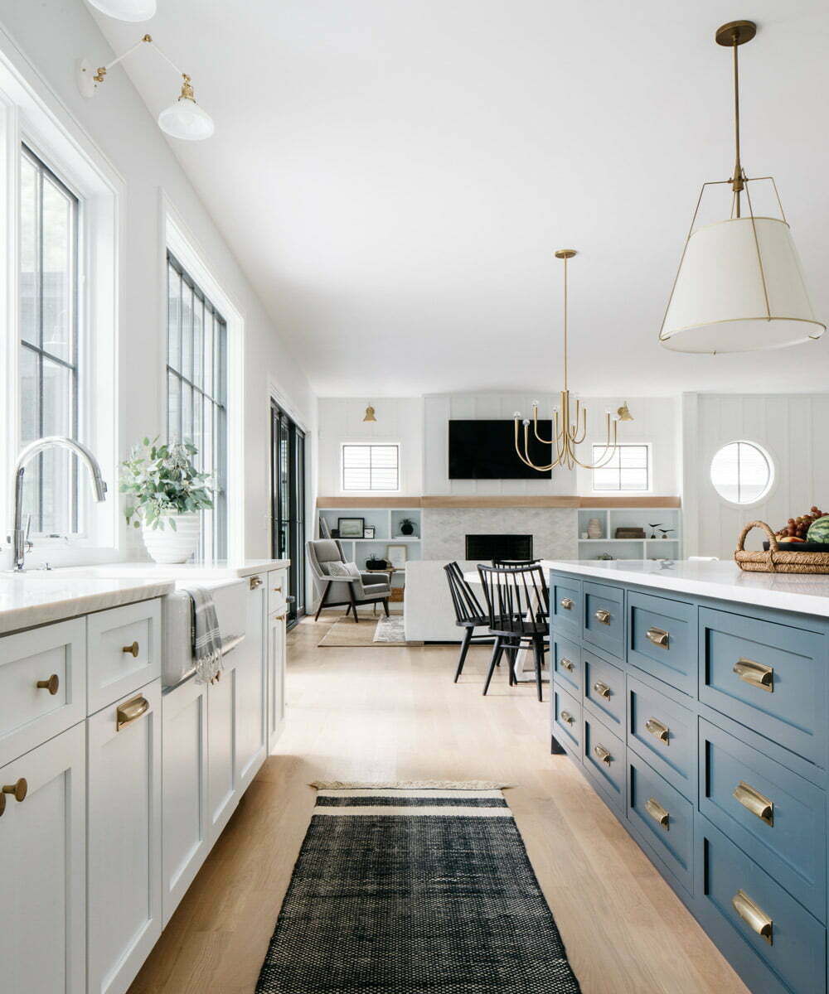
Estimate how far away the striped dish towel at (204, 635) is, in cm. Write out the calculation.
Opposite edges: (198, 587), (211, 683)
Real size ≈ 22.9 cm
Size in the image = √((211 − 198)² + (683 − 587)²) = 97 px
Focal length ≈ 780 px
Distance = focal length × real size ÷ size in the image = 780 × 22.9 ÷ 97 = 184.1 cm
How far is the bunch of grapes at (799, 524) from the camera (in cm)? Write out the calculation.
Opposite edges: (819, 508), (786, 541)
Real size ≈ 13.3 cm
Size in the image = √((819 − 786)² + (541 − 508)²) = 47 px
Distance = focal length × real size ÷ size in the image = 780 × 13.3 ÷ 47 = 220.7 cm
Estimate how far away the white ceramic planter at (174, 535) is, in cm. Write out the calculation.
Opposite edges: (141, 537), (200, 537)
Real size ≈ 19.5 cm
Size in the image = 200 − 141 = 59 px
Distance = focal length × real size ÷ size in the image = 780 × 19.5 ÷ 59 = 257.8 cm
